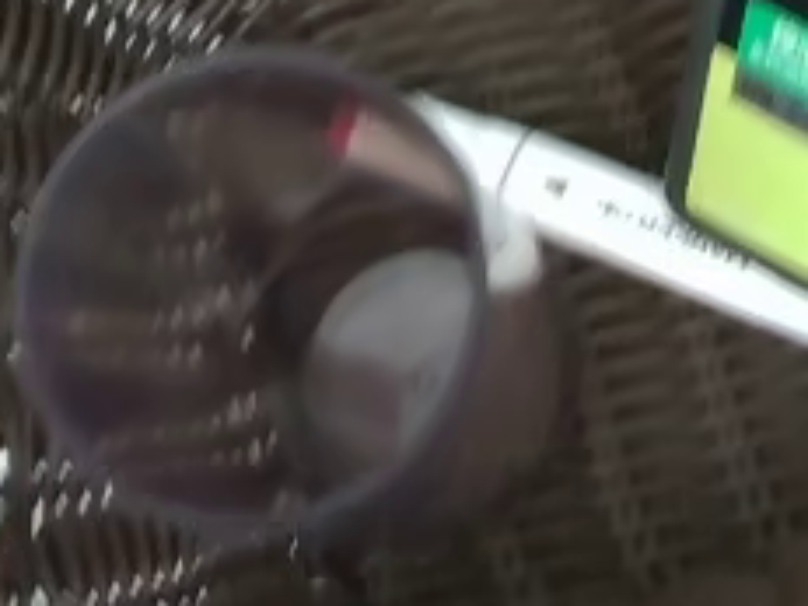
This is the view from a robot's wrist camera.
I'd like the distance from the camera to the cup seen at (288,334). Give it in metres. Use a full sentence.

From the lens, the cup seen at (288,334) is about 0.400 metres away.

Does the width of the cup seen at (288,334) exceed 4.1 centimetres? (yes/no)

Yes

